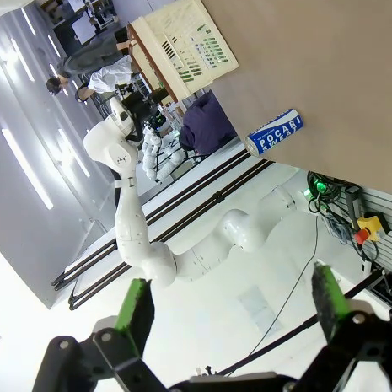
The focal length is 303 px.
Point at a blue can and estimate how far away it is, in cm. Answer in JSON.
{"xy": [275, 132], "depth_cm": 66.0}
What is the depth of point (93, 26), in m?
6.691
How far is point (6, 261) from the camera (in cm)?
172.5
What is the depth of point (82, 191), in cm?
430.4
